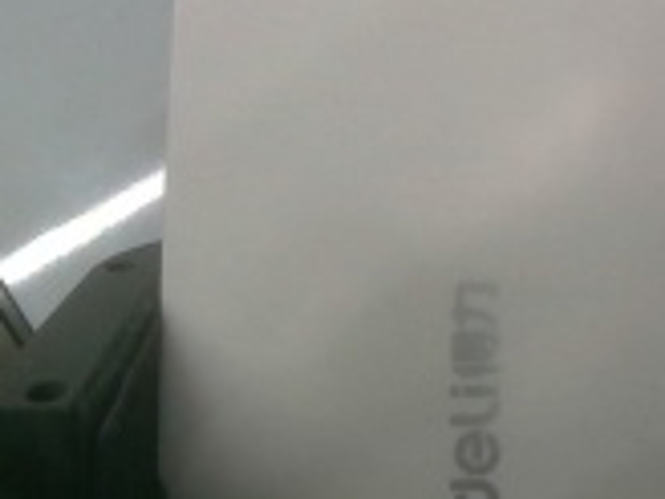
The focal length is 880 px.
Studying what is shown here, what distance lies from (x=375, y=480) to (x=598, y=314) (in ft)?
0.088

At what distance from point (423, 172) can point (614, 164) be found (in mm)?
19

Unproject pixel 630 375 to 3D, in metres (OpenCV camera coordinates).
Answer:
(0.029, 0.012, 0.084)

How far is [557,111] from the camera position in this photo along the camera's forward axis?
0.291 ft

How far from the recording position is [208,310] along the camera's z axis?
8.7cm

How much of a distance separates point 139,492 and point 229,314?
0.018 m

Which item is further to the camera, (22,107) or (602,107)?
(22,107)

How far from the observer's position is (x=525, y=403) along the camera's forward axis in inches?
3.31

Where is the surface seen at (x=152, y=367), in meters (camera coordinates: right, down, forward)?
(-0.017, 0.011, 0.084)

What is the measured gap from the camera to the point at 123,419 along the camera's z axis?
7.6 cm

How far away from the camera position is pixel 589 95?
0.292ft

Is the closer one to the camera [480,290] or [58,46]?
[480,290]

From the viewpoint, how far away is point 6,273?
5.50 inches

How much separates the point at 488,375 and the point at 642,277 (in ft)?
0.060

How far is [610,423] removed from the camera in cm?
8.4

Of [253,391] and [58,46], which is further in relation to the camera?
[58,46]

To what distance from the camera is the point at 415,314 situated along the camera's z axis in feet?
0.281

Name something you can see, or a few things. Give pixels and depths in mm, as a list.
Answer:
- smooth white plastic eraser block (468, 221): 87 mm
